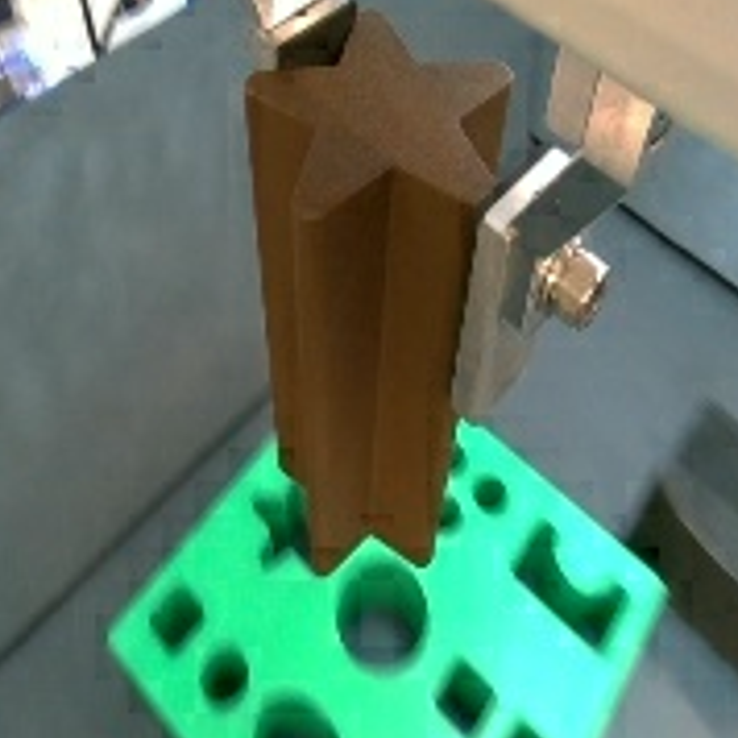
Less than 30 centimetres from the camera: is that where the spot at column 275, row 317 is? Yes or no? Yes
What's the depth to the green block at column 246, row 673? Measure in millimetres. 368 millimetres
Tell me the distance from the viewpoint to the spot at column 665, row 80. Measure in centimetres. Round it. 7 centimetres
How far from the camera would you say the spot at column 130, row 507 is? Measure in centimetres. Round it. 44 centimetres
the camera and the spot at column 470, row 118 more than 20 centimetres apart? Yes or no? No
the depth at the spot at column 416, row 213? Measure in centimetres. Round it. 12 centimetres
